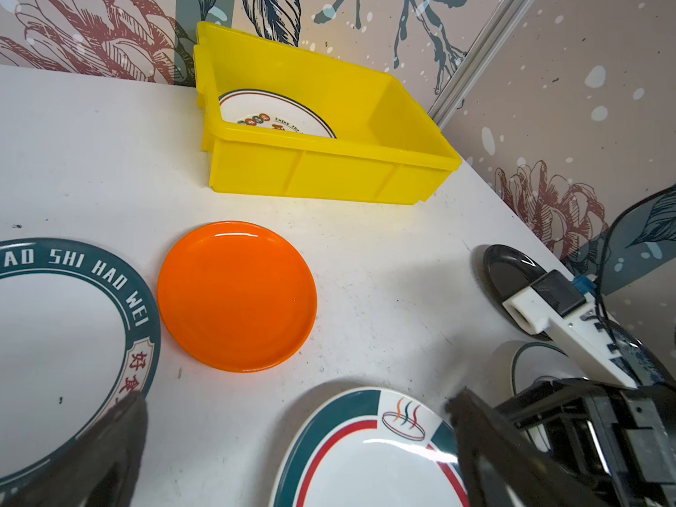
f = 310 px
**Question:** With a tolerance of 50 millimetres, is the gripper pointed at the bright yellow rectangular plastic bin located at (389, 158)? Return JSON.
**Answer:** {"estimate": false}

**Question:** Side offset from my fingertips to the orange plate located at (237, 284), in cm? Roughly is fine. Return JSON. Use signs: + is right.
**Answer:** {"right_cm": -6}

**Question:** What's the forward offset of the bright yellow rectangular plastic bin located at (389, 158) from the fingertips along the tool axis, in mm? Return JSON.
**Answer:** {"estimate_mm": 334}

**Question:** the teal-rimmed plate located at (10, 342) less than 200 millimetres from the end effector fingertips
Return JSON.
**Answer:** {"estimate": false}

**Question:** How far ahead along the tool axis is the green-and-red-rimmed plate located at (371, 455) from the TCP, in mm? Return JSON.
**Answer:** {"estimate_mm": 90}

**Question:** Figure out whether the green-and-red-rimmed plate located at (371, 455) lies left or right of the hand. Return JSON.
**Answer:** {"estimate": "right"}

